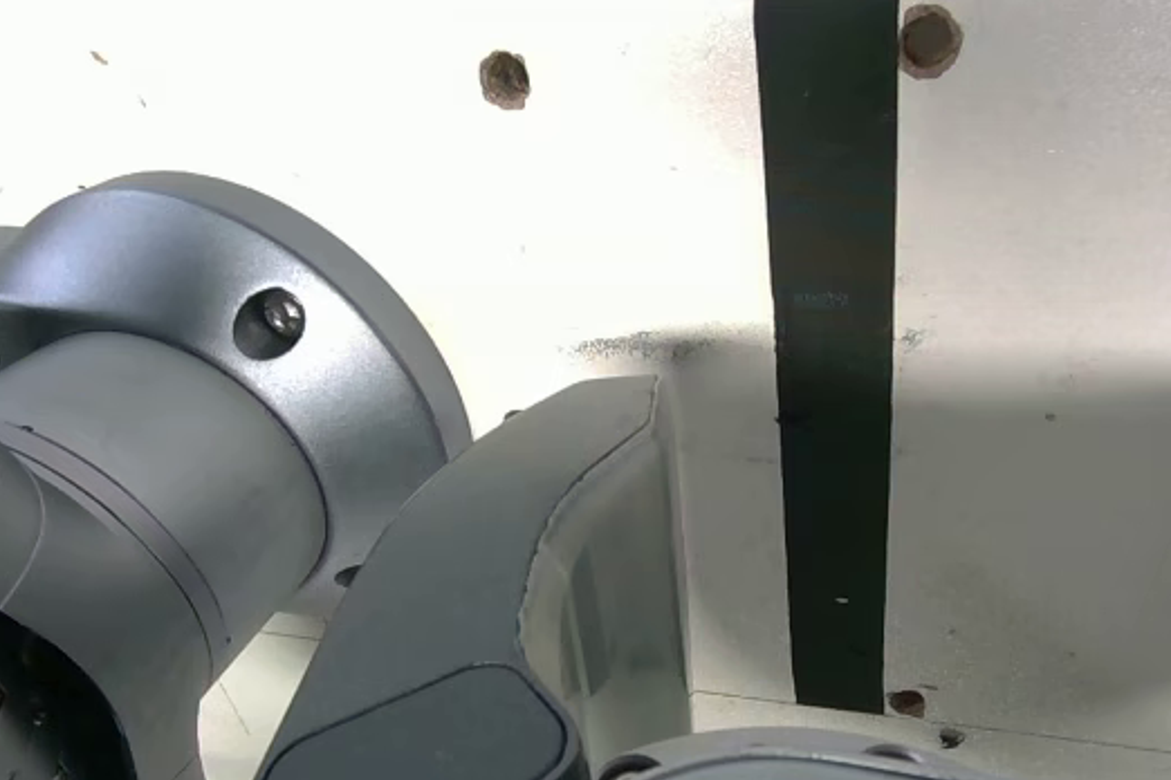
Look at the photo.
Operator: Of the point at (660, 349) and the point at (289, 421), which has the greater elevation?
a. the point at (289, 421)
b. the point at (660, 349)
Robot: a
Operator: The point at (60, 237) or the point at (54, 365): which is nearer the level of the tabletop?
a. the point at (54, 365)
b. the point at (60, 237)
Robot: b
